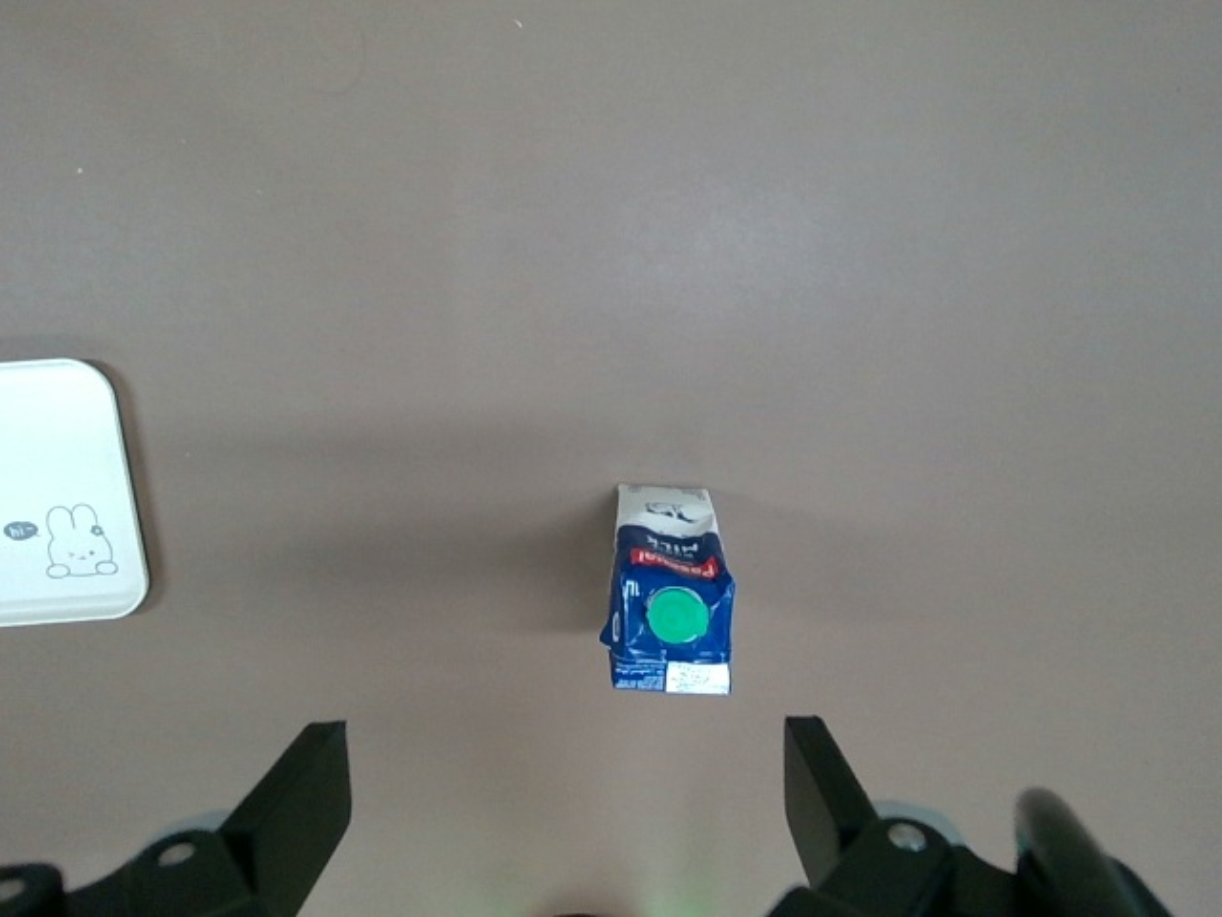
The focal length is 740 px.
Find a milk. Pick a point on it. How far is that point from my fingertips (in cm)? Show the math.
Where the fingertips would meet: pixel (566, 730), depth ≈ 16.4 cm
Milk: pixel (671, 614), depth ≈ 42.7 cm
Forward = object depth − fingertip depth = 42.7 − 16.4 = 26.3 cm
Right of the fingertips ≈ 4.3 cm
Down from the fingertips ≈ 2.8 cm
Distance = √(forward² + right² + down²) = √(26.3² + 4.3² + 2.8²) = 26.8 cm
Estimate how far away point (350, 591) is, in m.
0.637
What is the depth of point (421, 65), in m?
0.561
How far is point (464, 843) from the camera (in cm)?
68.4
